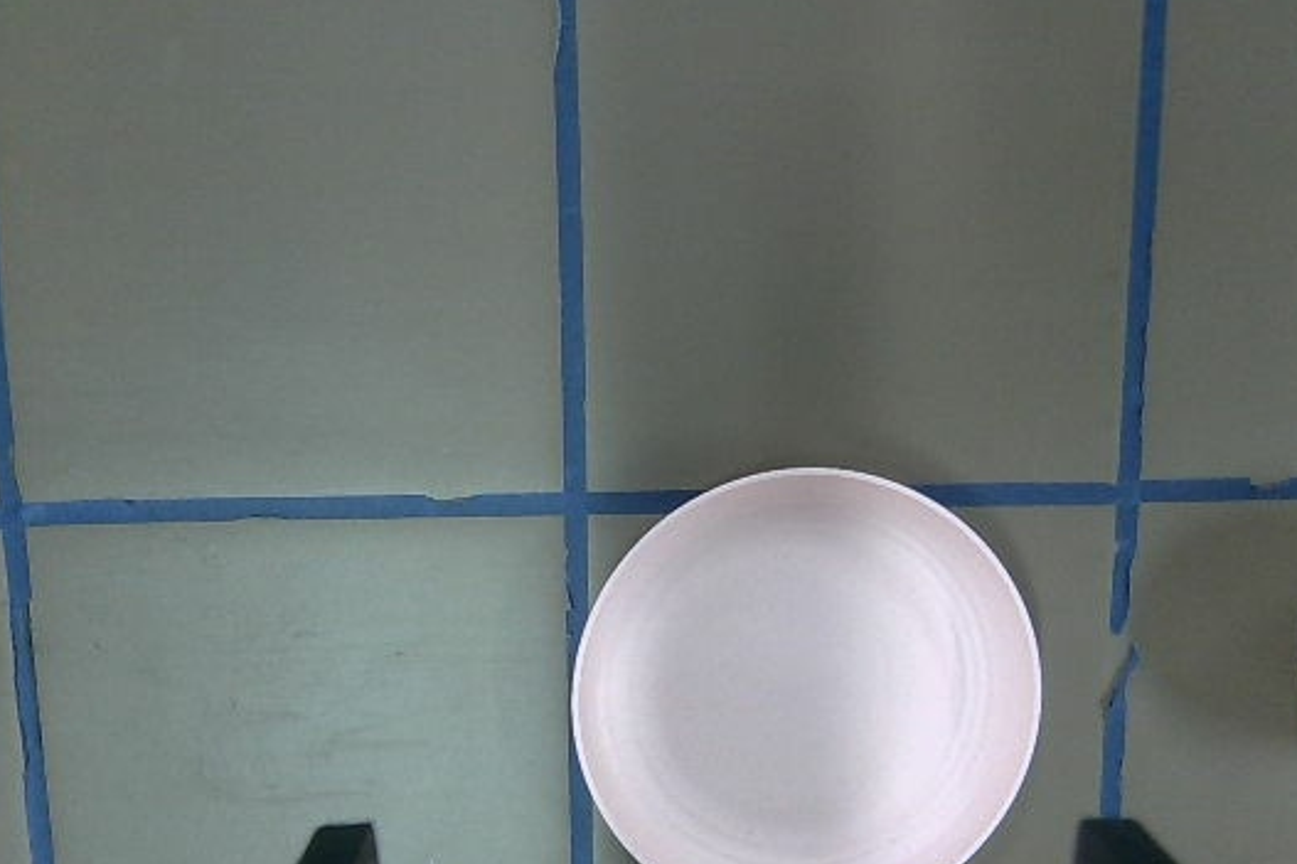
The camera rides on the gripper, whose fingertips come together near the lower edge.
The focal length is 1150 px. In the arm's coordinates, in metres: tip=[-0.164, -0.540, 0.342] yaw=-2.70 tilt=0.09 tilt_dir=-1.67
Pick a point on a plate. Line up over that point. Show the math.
Plate: at (808, 695)
Going straight down, the gripper lands at: (648, 570)
Error right in the image ≈ 0.071 m
Error up in the image ≈ -0.059 m
Image right, in the arm's axes = (cos(yaw), sin(yaw)) = (cos(-2.70), sin(-2.70)) = (-0.904, -0.427)
Image up, in the arm's axes = (-sin(yaw), cos(yaw)) = (0.427, -0.904)
Move = error right · image right + error up · image up = 0.071 · (-0.904, -0.427) + (-0.059) · (0.427, -0.904) = (-0.089, 0.023) m
Target = tip + move = (-0.164, -0.540) + (-0.089, 0.023) = (-0.253, -0.517) m
Distance to move = √((-0.089)² + 0.023²) = 0.092 m
Lined up before moving (within 0.02 m)? 0.092 ≥ 0.02, so no
